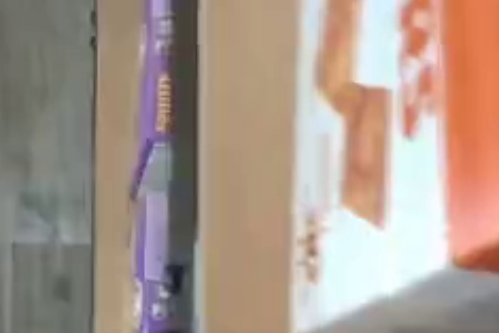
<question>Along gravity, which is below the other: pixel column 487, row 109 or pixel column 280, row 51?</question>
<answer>The one that's lower is pixel column 280, row 51.</answer>
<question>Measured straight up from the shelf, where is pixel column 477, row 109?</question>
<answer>Measured up from the shelf, pixel column 477, row 109 is at 147 millimeters.</answer>
